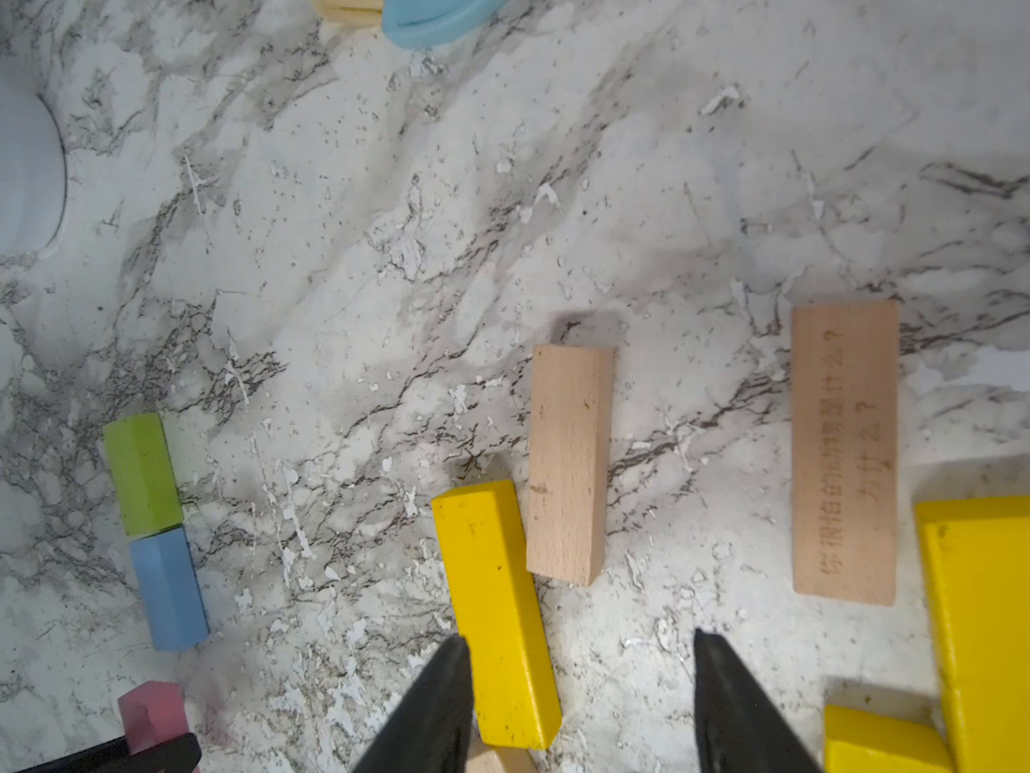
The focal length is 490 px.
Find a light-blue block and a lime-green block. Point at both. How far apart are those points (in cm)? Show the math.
Light-blue block: at (162, 561), depth ≈ 26.4 cm
Lime-green block: at (138, 452), depth ≈ 26.2 cm
Gap across the image ≈ 5.6 cm
Depth gap = 26.4 − 26.2 = 0.2 cm
Straight-line distance = √(gap across the image² + depth gap²) = √(5.6² + 0.2²) = 5.6 cm
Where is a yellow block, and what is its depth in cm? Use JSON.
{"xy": [1004, 564], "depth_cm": 11.8}
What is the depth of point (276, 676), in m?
0.258
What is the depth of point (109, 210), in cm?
27.5
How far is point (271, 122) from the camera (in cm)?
21.9
